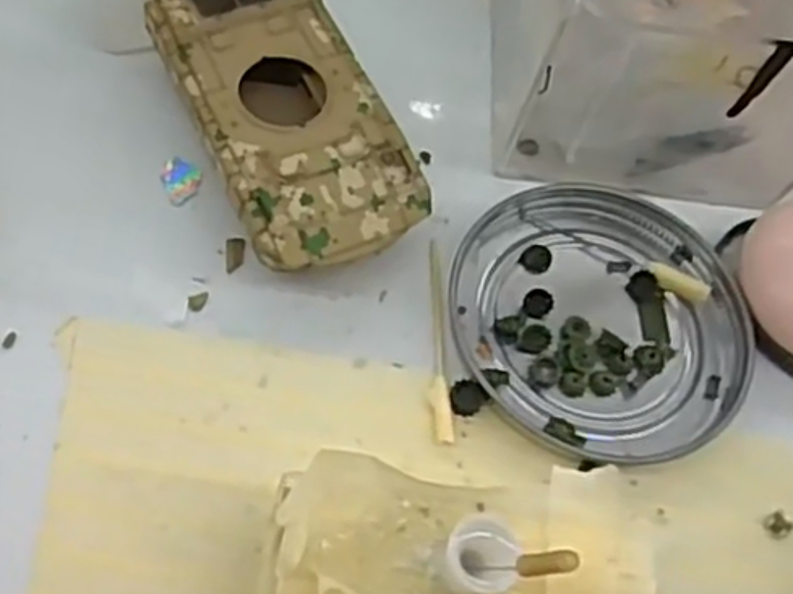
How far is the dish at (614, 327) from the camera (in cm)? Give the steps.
Endpoints: (447, 319), (752, 319)
Real size: about 8.3 cm
Size in pixels = 752 - 447 = 305 px
Focal length: about 990 px
Distance from the camera = focal length * real size / size in pixels = 990 * 8.3 / 305 = 26.9 cm
